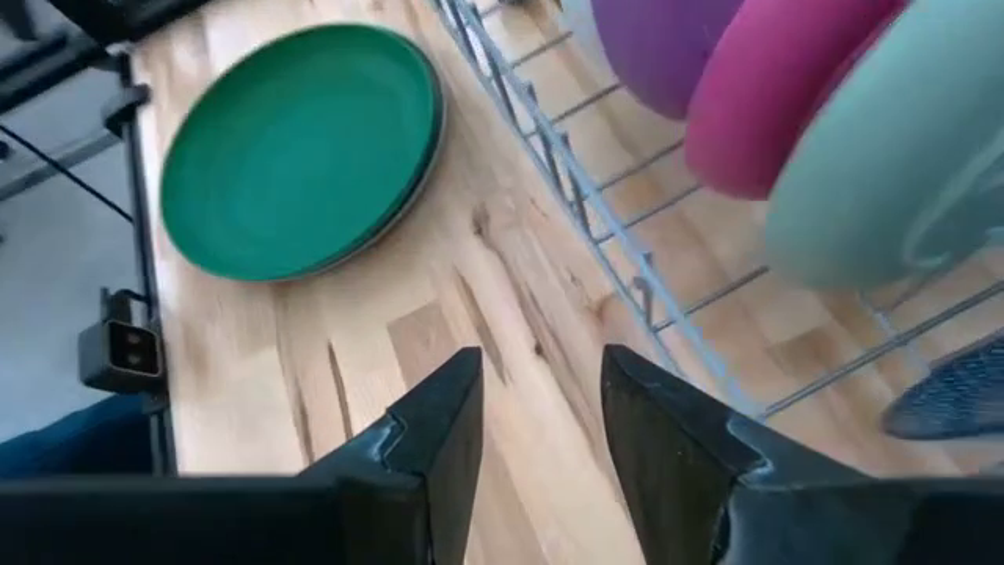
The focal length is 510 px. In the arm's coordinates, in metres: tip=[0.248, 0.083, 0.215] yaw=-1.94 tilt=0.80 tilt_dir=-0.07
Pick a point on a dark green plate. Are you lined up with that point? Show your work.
Dark green plate: at (308, 134)
Going straight down, the gripper lands at: (632, 451)
Offset right in the picture ≈ -0.256 m
Offset up in the picture ≈ 0.275 m
Picture right, in the arm's axes = (cos(yaw), sin(yaw)) = (cos(-1.94), sin(-1.94)) = (-0.361, -0.933)
Picture up, in the arm's axes = (-sin(yaw), cos(yaw)) = (0.933, -0.361)
Move = offset right × picture right + offset up × picture up = -0.256 × (-0.361, -0.933) + 0.275 × (0.933, -0.361) = (0.349, 0.140) m
Target = tip + move = (0.248, 0.083) + (0.349, 0.140) = (0.597, 0.223) m
Length of the move = √(0.349² + 0.140²) = 0.376 m
Lined up (within 0.02 m)? 0.376 ≥ 0.02, so no
